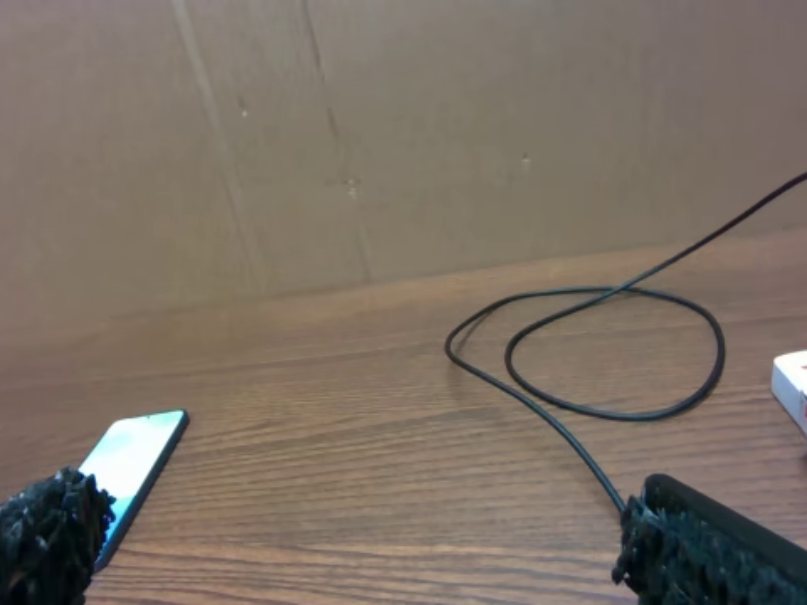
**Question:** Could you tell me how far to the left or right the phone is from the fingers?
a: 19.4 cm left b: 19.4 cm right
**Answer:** a

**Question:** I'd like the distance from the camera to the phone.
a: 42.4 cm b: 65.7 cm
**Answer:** a

